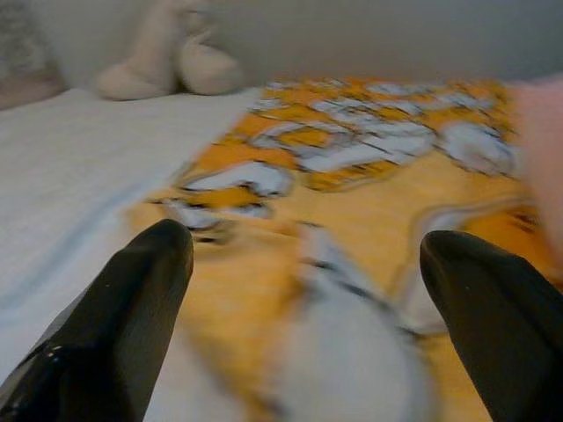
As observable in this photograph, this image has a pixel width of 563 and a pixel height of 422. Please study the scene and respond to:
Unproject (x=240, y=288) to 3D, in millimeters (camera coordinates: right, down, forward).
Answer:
(-26, 52, 228)

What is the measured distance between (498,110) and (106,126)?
3.033 feet

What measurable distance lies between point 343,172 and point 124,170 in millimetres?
342

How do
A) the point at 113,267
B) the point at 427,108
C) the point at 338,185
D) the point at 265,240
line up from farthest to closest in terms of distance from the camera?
the point at 427,108 → the point at 338,185 → the point at 265,240 → the point at 113,267

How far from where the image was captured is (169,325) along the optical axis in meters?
0.09

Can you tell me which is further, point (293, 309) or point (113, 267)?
point (293, 309)

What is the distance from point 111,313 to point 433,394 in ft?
0.60

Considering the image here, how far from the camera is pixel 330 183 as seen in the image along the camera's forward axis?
0.46 m

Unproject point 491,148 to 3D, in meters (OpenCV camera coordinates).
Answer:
(0.320, -0.091, 0.538)

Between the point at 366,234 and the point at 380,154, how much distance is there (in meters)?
0.26

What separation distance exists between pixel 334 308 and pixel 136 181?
1.349 ft

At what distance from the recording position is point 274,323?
196 mm

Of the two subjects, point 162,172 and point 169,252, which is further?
point 162,172

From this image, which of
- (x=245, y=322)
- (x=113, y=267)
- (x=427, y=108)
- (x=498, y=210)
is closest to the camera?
(x=113, y=267)

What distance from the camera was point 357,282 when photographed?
21.9 centimetres

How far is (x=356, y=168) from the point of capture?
20.10 inches

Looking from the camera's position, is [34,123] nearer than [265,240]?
No

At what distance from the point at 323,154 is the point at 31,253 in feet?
1.34

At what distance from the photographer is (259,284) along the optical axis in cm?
22.6

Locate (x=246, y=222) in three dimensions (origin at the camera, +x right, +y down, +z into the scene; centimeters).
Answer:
(-3.0, 1.3, 31.2)

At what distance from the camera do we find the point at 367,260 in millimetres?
297

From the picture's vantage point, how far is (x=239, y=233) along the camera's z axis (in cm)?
29.0

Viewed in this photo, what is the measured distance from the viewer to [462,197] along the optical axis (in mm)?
400
